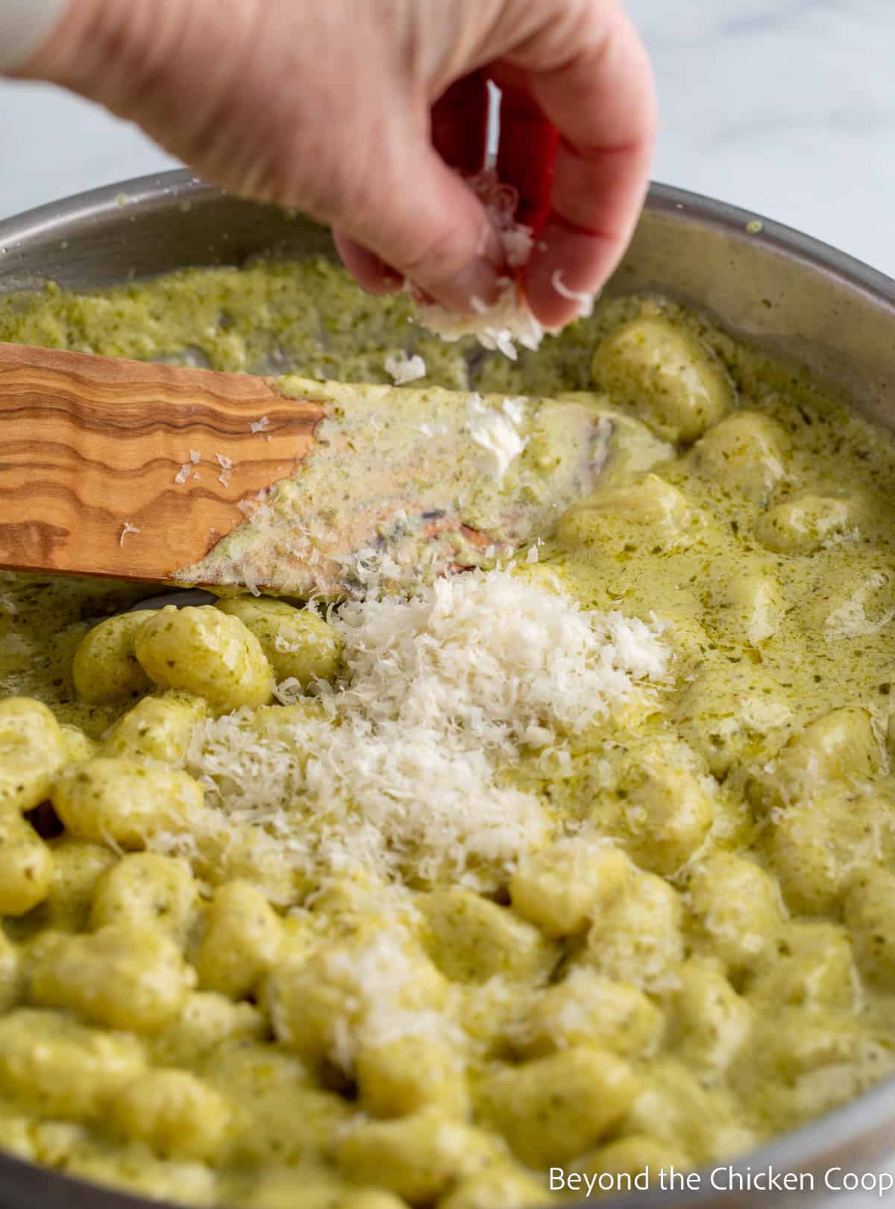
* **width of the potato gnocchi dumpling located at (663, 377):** 2.1 centimeters
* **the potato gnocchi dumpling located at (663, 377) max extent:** 3.0 centimeters
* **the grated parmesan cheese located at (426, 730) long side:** 8.0 centimeters
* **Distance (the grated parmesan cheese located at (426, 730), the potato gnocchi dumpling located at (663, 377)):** 11.5 centimeters
